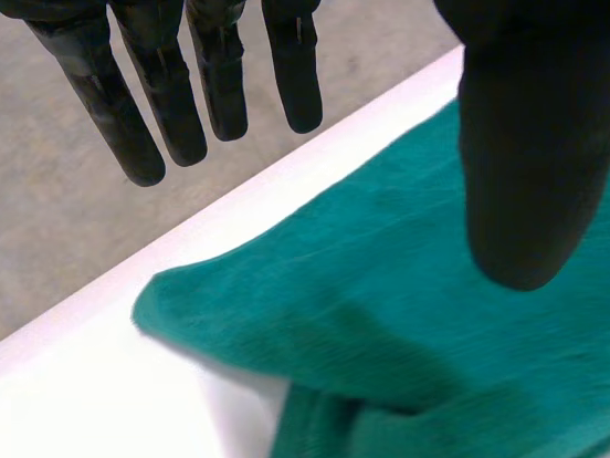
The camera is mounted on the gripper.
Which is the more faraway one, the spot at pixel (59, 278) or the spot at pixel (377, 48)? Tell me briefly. The spot at pixel (377, 48) is further away.
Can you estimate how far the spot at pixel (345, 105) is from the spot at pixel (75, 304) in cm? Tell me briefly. 53.8 cm
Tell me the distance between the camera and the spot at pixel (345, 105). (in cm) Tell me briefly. Depth: 76.9 cm.
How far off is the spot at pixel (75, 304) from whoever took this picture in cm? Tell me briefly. Looks like 60.2 cm.
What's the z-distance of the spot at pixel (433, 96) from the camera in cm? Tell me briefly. It's roughly 63.6 cm from the lens.
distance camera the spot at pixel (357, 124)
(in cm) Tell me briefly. It's 69.7 cm away.
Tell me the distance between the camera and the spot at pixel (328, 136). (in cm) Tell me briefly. 71.9 cm, roughly.
